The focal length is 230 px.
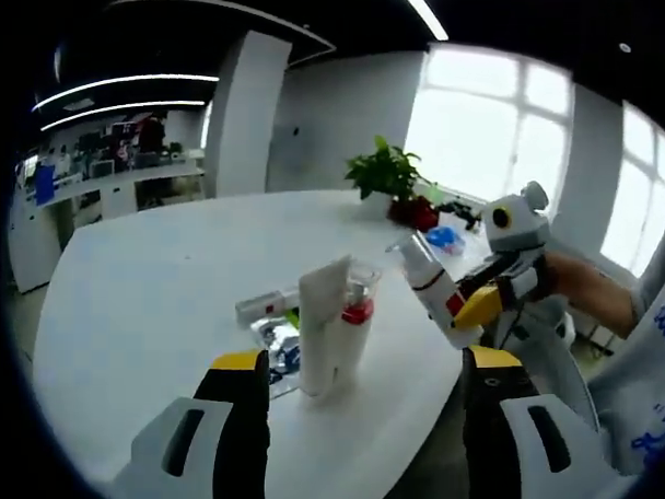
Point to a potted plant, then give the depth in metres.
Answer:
[386,177], 0.932 metres

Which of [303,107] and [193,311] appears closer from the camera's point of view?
[193,311]

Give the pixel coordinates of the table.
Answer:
(139,300)

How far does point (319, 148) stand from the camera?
108.70 inches

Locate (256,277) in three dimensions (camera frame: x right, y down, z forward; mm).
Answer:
(-162, 58, 473)

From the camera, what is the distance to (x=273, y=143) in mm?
3202

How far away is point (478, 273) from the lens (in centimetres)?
21.6

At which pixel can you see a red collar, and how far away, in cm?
[356,322], 21.5 cm

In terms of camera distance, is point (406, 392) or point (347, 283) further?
point (406, 392)

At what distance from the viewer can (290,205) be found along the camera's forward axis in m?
1.068

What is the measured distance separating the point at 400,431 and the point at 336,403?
3.43 inches

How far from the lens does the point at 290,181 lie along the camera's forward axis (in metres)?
3.183

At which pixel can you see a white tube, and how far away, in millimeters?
[321, 326], 176 millimeters

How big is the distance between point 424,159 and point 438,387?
225.2cm

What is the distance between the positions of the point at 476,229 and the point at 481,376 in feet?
4.770

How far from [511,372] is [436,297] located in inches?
4.18

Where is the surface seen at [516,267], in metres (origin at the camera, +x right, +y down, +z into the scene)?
(0.173, 0.017, 0.169)

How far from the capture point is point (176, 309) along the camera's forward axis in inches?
13.20

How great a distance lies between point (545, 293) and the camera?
18.2 cm

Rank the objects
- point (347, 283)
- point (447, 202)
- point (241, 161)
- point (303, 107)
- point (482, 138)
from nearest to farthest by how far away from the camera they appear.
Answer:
point (347, 283), point (447, 202), point (482, 138), point (241, 161), point (303, 107)

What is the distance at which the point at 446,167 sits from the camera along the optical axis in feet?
6.437
